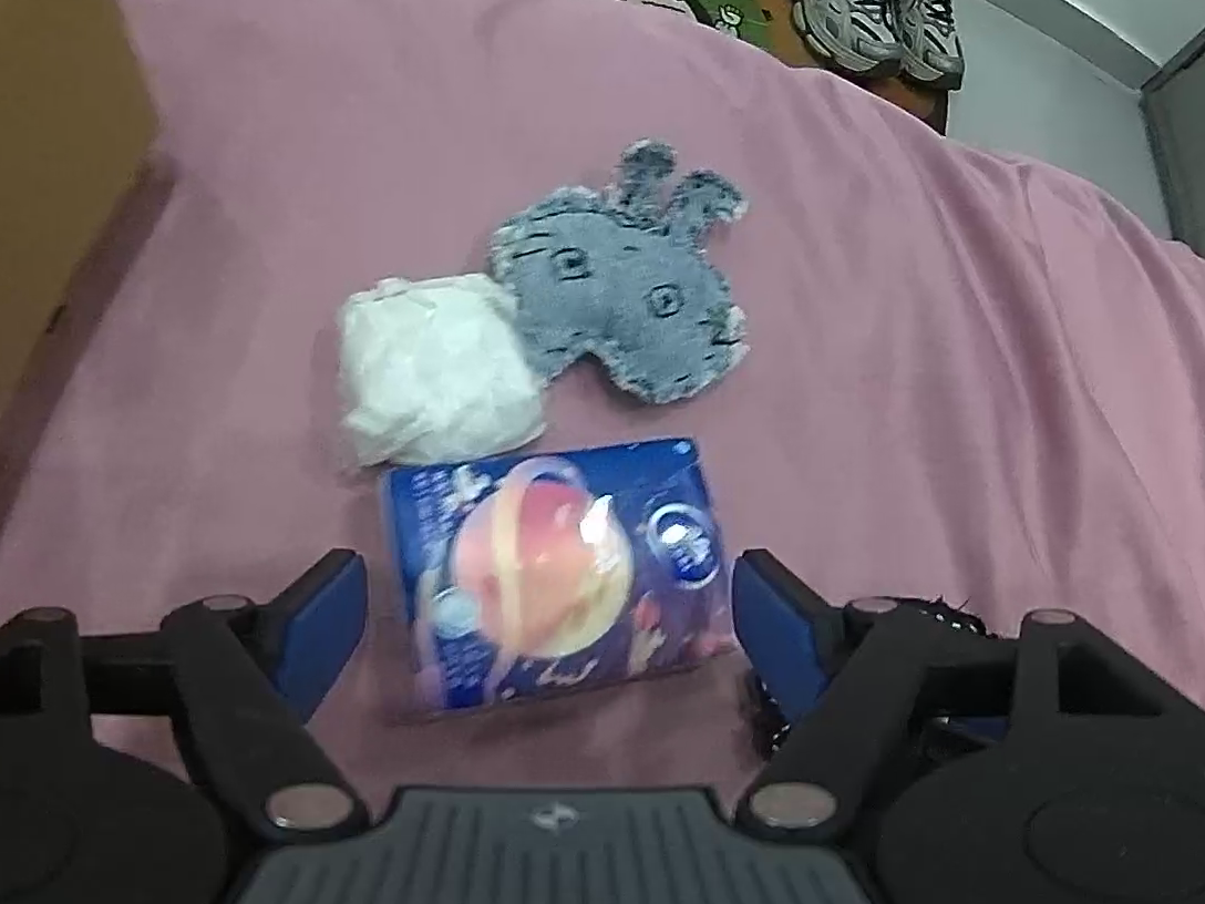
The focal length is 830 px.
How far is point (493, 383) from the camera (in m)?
0.17
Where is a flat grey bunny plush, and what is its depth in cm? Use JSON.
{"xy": [627, 285], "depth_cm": 19.4}
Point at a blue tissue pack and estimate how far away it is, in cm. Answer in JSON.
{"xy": [560, 572], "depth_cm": 16.5}
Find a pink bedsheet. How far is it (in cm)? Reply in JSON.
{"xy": [948, 318], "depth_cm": 22.7}
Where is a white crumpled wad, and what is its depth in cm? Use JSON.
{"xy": [436, 367], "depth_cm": 16.9}
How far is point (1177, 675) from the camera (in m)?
0.20
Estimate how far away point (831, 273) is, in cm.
22.5
